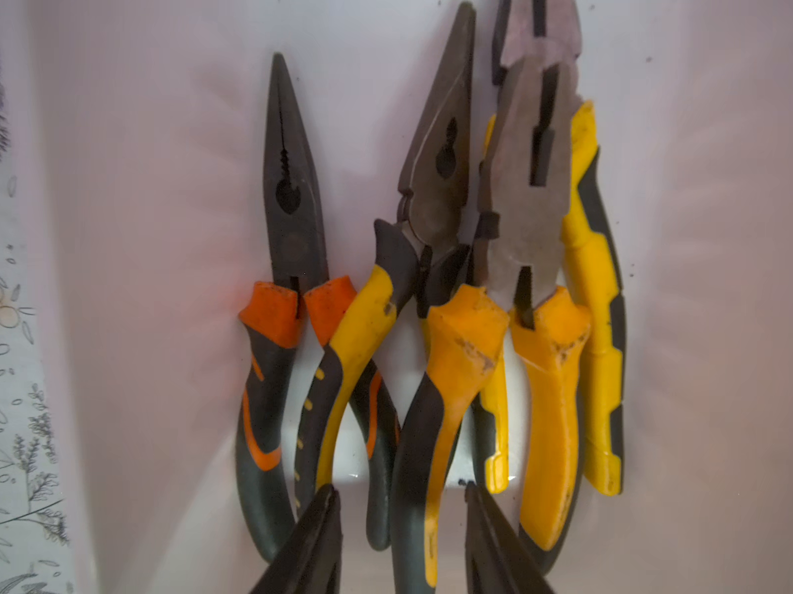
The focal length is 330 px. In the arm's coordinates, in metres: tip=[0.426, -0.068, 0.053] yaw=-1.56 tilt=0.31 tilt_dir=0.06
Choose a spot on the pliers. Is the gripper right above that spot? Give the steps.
Pliers: pixel (528, 164)
Spot straight below the gripper: (412, 496)
Offset right in the picture: about 0.031 m
Offset up in the picture: about 0.087 m
Picture right, in the arm's axes = (cos(yaw), sin(yaw)) = (cos(-1.56), sin(-1.56)) = (0.011, -1.000)
Picture up, in the arm's axes = (-sin(yaw), cos(yaw)) = (1.000, 0.011)
Move = offset right * picture right + offset up * picture up = 0.031 * (0.011, -1.000) + 0.087 * (1.000, 0.011) = (0.087, -0.030) m
Goal = tip + move = (0.426, -0.068) + (0.087, -0.030) = (0.513, -0.098) m
Length of the move = sqrt(0.087^2 + (-0.030)^2) = 0.092 m
Lined up (within 0.02 m)? 0.092 >= 0.02, so no
